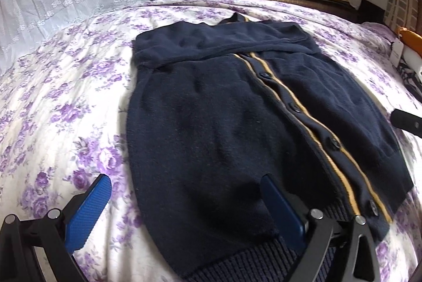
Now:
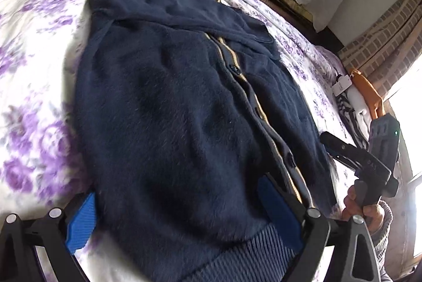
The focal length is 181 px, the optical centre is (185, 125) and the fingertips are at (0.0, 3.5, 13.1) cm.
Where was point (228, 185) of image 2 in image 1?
[257, 179]
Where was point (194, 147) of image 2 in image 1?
[221, 149]
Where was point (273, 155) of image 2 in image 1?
[307, 143]
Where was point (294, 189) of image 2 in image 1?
[338, 174]
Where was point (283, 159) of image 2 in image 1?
[322, 145]
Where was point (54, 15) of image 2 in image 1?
[107, 76]
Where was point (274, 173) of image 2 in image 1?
[310, 161]
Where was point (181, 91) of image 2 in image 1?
[209, 108]
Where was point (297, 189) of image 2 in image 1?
[343, 172]
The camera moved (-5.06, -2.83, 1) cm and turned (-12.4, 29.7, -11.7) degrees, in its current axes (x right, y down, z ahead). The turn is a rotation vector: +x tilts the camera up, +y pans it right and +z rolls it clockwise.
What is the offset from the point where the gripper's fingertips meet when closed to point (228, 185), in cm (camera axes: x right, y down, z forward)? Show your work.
In image 1: (257, 179)
Lens distortion: small
Without the rotation = (257, 179) rotated by (12.4, -29.7, 11.7) degrees = (152, 139)
Parallax in x = 152 - 228 = -76 px
Pixels from centre = 152 - 185 = -33 px
Depth = (focal length * move right - pixels from centre * move ahead) / parallax = (181 * (-5.06) - (-33) * 1) / (-76) = (-915.86 - (-33)) / (-76) = -882.86 / (-76) = 11.6 cm
Right of the camera ≈ 2.9 cm
Down from the camera ≈ 4.1 cm
Offset = (right, down, depth) - fingertips = (2.9, 4.1, 11.6) - (0.0, 3.5, 13.1) = (2.9, 0.6, -1.5) cm
Would the fingertips close on that exact spot? maybe
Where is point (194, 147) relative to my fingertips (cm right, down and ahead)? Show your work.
In image 1: (221, 149)
Lens distortion: small
Without the rotation = (221, 149) rotated by (12.4, -29.7, 11.7) degrees = (123, 106)
Parallax in x = 123 - 194 = -71 px
Pixels from centre = 123 - 185 = -62 px
Depth = (focal length * move right - pixels from centre * move ahead) / parallax = (181 * (-5.06) - (-62) * 1) / (-71) = (-915.86 - (-62)) / (-71) = -853.86 / (-71) = 12.0 cm
Right of the camera = (x - centre x) * depth / focal length = (194 - 185) * 12.0 / 181 = 0.6 cm
Down from the camera = (y - centre y) * depth / focal length = (147 - 125) * 12.0 / 181 = 1.5 cm
Offset = (right, down, depth) - fingertips = (0.6, 1.5, 12.0) - (0.0, 3.5, 13.1) = (0.6, -2.0, -1.1) cm
Would the fingertips close on that exact spot? no
